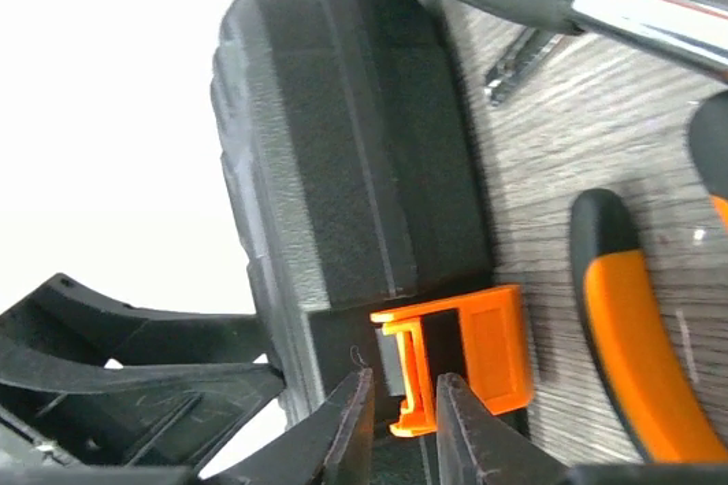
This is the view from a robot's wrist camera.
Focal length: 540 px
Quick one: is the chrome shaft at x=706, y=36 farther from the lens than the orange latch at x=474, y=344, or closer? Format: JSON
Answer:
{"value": "closer"}
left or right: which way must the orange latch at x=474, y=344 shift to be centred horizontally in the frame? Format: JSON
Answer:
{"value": "left"}
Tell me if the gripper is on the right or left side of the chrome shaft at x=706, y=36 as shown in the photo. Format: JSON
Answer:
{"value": "left"}
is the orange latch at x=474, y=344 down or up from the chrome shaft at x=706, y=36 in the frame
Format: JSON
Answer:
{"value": "down"}
